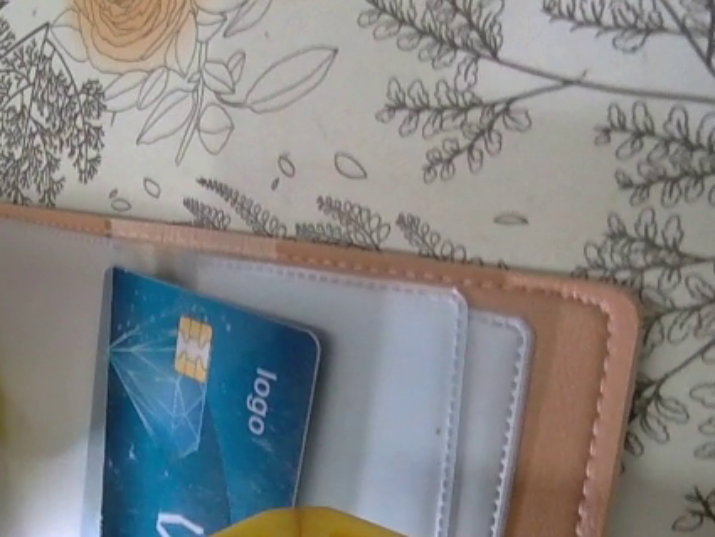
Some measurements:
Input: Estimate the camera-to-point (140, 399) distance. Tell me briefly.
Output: Roughly 13.6 cm.
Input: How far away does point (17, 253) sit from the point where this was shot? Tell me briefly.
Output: Close to 16.0 cm.
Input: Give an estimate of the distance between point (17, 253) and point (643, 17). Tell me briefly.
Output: I get 14.4 cm.
